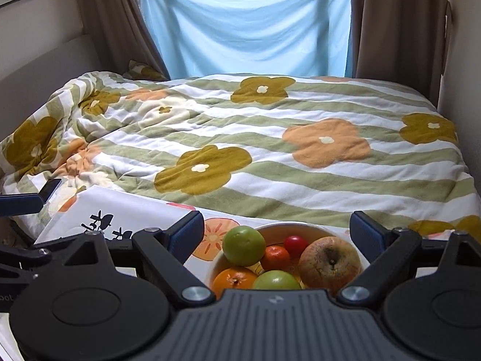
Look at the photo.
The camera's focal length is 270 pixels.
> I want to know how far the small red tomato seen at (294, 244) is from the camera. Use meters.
about 0.338 meters
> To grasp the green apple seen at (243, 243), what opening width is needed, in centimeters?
about 5.2 centimeters
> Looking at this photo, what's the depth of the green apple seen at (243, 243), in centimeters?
about 30.4 centimeters
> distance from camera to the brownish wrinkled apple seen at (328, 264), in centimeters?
about 27.7 centimeters
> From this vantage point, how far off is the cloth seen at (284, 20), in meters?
about 1.410 meters
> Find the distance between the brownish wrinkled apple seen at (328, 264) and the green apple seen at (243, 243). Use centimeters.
about 10.1 centimeters
